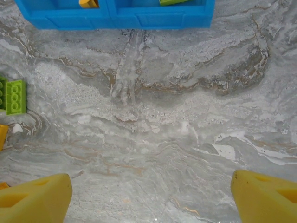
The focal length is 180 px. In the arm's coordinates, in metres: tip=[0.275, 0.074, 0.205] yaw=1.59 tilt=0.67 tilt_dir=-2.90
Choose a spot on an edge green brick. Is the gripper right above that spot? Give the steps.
Edge green brick: at (14, 97)
Where the gripper would land: (172, 160)
Offset right in the image ≈ -0.286 m
Offset up in the image ≈ 0.117 m
Image right, in the arm's axes = (cos(yaw), sin(yaw)) = (cos(1.59), sin(1.59)) = (-0.019, 1.000)
Image up, in the arm's axes = (-sin(yaw), cos(yaw)) = (-1.000, -0.019)
Move = offset right × image right + offset up × image up = -0.286 × (-0.019, 1.000) + 0.117 × (-1.000, -0.019) = (-0.112, -0.288) m
Target = tip + move = (0.275, 0.074) + (-0.112, -0.288) = (0.163, -0.214) m
Length of the move = √((-0.112)² + (-0.288)²) = 0.309 m
Lined up (within 0.02 m)? 0.309 ≥ 0.02, so no
